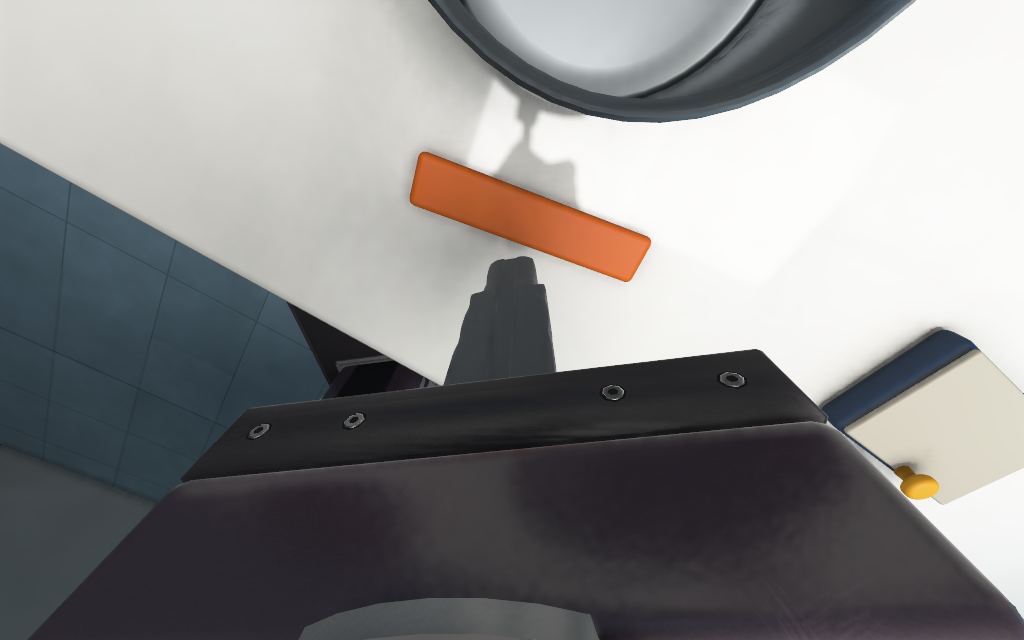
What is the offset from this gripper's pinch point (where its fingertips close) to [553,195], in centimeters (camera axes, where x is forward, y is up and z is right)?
(2.6, 5.1, 2.2)

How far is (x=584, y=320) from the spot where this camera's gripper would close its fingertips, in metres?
0.08

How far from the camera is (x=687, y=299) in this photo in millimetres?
239

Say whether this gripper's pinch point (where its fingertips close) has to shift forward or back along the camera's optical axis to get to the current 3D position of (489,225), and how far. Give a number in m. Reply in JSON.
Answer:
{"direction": "forward", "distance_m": 0.028}

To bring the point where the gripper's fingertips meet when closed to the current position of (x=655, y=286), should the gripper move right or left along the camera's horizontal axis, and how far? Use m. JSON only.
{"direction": "right", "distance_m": 0.089}

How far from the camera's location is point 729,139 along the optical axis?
0.19 m

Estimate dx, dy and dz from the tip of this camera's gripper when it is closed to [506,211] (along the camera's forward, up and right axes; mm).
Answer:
(23, 41, -5)

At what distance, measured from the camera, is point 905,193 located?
204 millimetres

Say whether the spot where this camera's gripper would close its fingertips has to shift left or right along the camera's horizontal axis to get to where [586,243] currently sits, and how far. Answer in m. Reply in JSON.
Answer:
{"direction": "right", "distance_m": 0.042}

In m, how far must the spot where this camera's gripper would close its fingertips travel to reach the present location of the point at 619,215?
0.08

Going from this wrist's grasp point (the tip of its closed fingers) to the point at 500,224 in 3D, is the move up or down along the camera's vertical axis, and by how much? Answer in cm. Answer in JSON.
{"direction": "up", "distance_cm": 3.5}

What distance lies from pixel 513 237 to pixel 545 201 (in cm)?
2.7

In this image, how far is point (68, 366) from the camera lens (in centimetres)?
143.9

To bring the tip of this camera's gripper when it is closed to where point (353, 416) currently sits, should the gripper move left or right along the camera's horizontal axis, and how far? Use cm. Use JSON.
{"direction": "left", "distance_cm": 3.3}

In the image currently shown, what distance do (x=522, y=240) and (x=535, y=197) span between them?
25 millimetres

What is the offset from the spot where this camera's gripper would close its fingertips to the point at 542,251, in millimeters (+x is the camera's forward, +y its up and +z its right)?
(35, 21, 17)

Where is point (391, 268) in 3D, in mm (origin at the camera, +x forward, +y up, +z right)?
(236, 33, -76)

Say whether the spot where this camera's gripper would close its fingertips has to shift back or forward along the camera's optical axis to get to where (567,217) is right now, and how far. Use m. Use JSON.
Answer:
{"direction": "forward", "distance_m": 0.024}

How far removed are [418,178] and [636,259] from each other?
132 millimetres

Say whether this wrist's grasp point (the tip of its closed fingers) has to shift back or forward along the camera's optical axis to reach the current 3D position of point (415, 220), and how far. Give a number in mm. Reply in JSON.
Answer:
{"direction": "forward", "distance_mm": 36}
